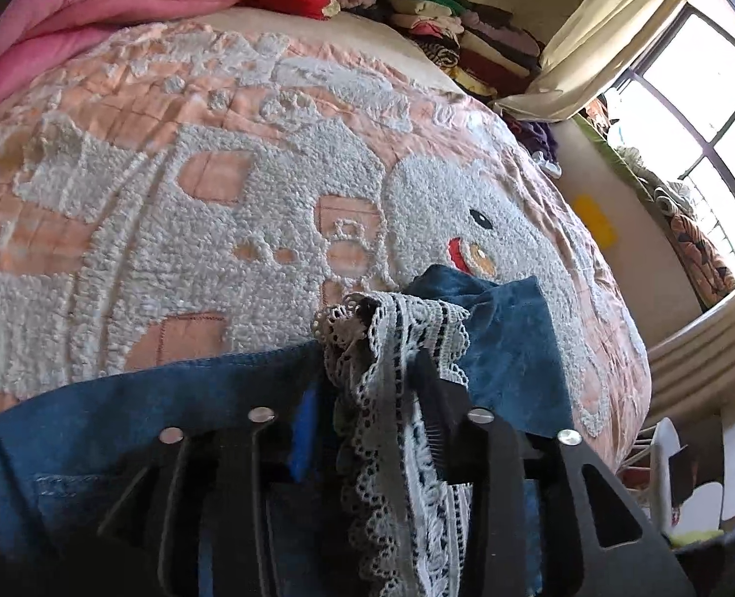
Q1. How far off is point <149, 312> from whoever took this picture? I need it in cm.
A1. 11.1

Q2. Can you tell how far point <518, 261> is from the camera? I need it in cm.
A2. 27.1

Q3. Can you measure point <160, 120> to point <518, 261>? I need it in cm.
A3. 33.5

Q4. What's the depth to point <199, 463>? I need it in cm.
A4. 6.3

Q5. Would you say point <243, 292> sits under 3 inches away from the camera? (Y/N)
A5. N

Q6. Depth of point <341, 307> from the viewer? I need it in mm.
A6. 119

